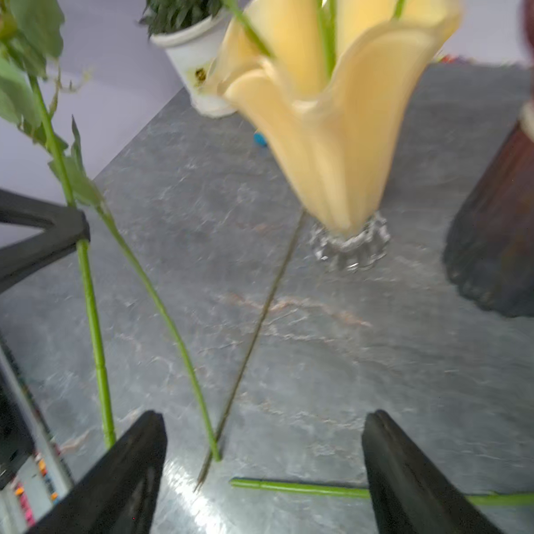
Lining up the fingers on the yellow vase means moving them 3.4 centimetres right and 7.7 centimetres up.
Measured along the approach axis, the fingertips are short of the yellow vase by 11.6 centimetres.
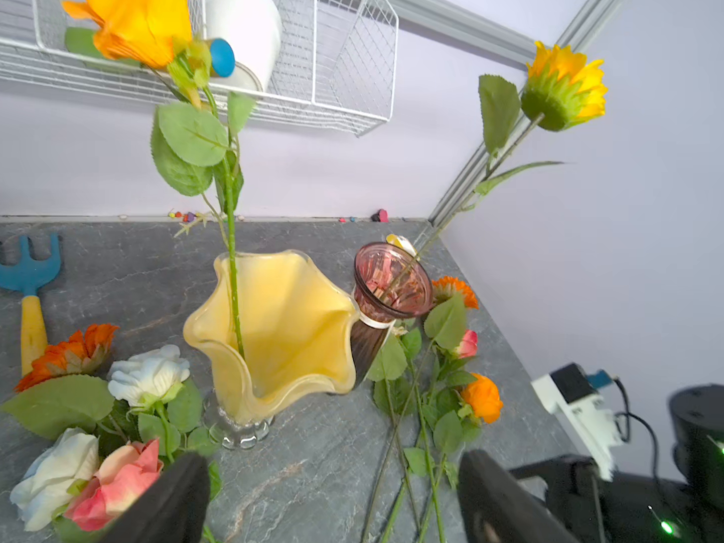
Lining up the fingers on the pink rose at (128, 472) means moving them 18.6 centimetres left and 20.7 centimetres down.
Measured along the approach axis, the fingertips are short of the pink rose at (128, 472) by 14.2 centimetres.
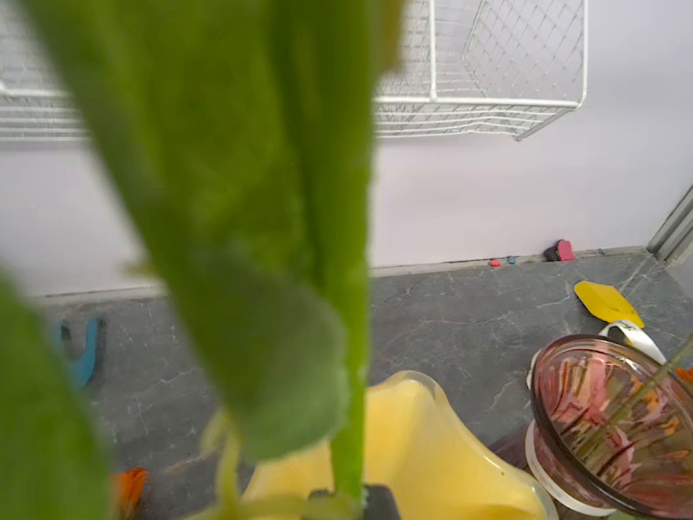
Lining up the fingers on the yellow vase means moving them 6.6 centimetres right and 10.2 centimetres down.
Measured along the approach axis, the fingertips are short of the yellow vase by 7.1 centimetres.
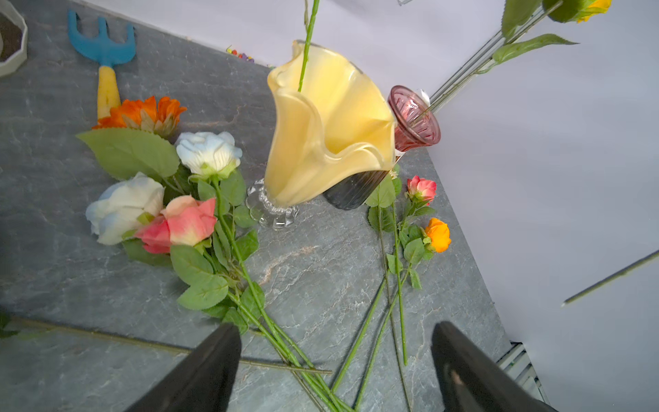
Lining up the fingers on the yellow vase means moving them 0.2 centimetres right and 5.3 centimetres up.
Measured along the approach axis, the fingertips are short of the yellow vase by 24.9 centimetres.
